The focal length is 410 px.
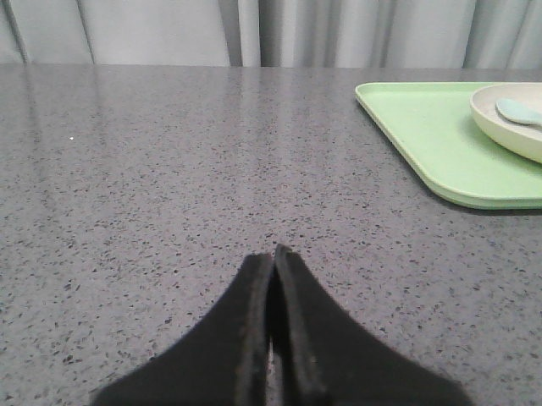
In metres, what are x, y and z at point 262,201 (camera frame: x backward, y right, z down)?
(-0.277, -0.006, 0.012)

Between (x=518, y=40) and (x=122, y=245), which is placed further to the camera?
(x=518, y=40)

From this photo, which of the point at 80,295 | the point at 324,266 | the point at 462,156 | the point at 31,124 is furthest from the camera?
the point at 31,124

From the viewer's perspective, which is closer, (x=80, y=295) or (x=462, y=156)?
(x=80, y=295)

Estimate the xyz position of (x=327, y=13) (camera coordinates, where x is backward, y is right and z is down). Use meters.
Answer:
(-0.610, 0.081, -0.249)

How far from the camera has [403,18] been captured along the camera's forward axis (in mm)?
606

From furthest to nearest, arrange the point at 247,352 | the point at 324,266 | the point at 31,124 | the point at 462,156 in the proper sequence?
the point at 31,124, the point at 462,156, the point at 324,266, the point at 247,352

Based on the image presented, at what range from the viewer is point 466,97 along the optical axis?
19.09 inches

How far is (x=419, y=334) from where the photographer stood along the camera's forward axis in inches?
7.16

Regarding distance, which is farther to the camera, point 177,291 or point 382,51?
point 382,51

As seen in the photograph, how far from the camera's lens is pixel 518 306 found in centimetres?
19.8

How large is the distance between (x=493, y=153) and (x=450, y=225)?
0.13 metres

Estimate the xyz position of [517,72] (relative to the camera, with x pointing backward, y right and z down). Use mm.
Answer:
(-621, 364, -166)

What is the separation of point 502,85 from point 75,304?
432 mm

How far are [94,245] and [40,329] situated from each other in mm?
59

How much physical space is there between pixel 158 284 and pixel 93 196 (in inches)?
4.15

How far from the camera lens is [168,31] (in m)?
0.59

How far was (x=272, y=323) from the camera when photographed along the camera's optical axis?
0.344 feet

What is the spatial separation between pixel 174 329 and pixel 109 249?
73mm

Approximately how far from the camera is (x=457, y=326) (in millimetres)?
186

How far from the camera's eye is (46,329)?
18.0 centimetres

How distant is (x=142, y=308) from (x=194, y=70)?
451 millimetres

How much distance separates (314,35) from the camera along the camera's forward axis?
62.5 cm
